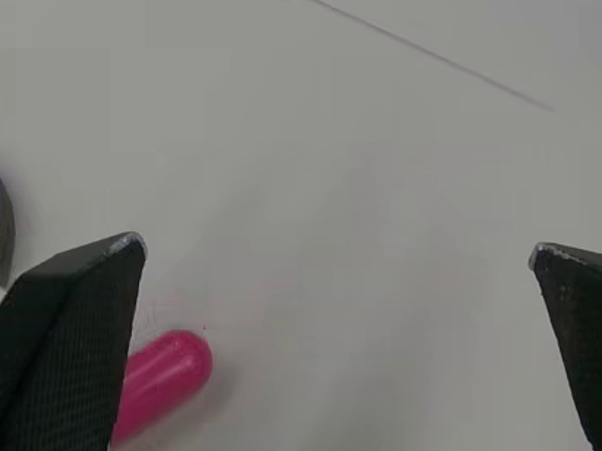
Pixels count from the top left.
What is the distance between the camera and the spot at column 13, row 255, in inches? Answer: 7.6 in.
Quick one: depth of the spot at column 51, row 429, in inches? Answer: About 2.5 in.
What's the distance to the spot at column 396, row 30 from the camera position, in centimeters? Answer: Estimated at 28.8 cm.
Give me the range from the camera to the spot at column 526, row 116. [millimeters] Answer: The depth is 277 mm.
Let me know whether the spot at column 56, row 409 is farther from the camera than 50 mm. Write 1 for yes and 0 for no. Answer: 1
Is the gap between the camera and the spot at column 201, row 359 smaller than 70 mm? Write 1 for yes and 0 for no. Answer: 0
